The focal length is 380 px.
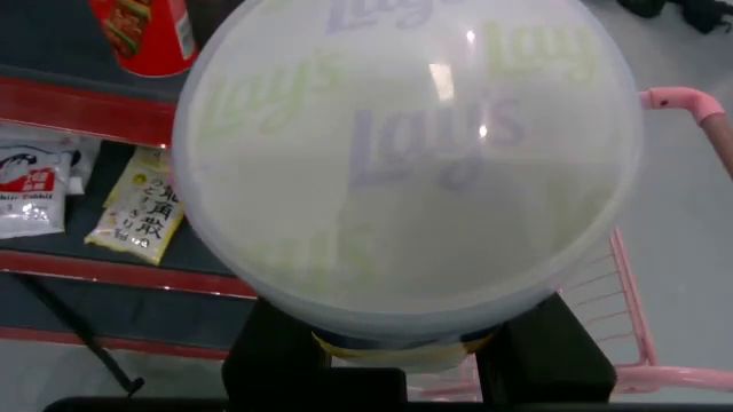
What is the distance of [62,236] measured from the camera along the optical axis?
65.5cm

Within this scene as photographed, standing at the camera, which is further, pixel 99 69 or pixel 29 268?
pixel 29 268

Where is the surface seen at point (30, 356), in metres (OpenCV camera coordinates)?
(-0.890, 0.404, 1.005)

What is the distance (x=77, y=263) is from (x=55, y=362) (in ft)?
1.90

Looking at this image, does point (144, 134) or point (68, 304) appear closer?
point (144, 134)

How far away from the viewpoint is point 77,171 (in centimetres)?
69.1

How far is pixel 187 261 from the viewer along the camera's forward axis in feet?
2.19

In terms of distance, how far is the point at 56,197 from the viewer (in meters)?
0.66

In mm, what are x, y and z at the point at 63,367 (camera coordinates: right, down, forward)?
(-804, 435, 1005)

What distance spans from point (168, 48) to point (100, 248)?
0.50m

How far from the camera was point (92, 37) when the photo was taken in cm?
34.0

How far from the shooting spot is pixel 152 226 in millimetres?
668

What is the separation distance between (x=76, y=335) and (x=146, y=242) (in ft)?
1.77

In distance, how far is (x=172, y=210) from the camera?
68.8 cm

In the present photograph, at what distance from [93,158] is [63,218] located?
0.428 ft

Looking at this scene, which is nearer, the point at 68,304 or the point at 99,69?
the point at 99,69

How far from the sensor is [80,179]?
2.236 ft
